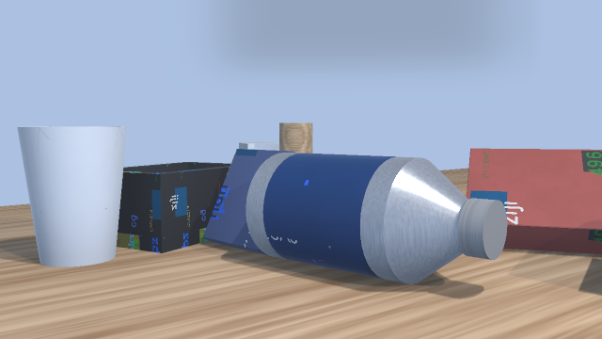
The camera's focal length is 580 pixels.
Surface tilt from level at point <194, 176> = 89 degrees
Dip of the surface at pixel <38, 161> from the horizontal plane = 83 degrees
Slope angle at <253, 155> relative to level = 63 degrees
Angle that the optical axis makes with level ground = 4 degrees
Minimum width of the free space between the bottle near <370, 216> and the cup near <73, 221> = 3.5 inches
